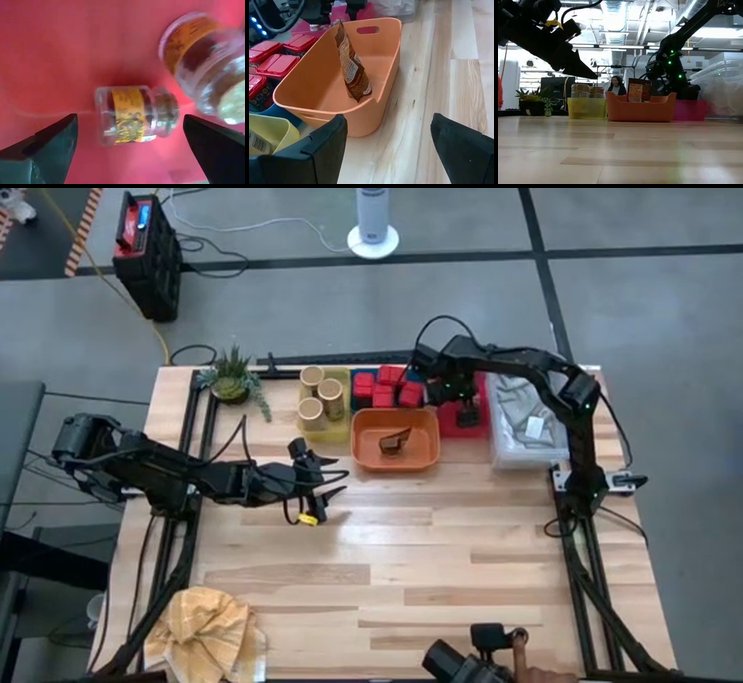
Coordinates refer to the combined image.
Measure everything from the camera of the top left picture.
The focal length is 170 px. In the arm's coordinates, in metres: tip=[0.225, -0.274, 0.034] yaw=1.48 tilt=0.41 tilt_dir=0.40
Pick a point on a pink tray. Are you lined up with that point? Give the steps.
Pink tray: at (30, 61)
Spot straight below the gripper: (134, 121)
Error right in the picture ≈ -0.059 m
Error up in the picture ≈ 0.033 m
Picture right, in the arm's axes = (cos(yaw), sin(yaw)) = (cos(1.48), sin(1.48)) = (0.091, 0.996)
Picture up, in the arm's axes = (-sin(yaw), cos(yaw)) = (-0.996, 0.091)
Move = error right × picture right + error up × picture up = -0.059 × (0.091, 0.996) + 0.033 × (-0.996, 0.091) = (-0.038, -0.056) m
New position = tip + move = (0.225, -0.274) + (-0.038, -0.056) = (0.187, -0.330) m
Distance to move = √((-0.038)² + (-0.056)²) = 0.068 m
Lined up (within 0.02 m)? 0.068 ≥ 0.02, so no
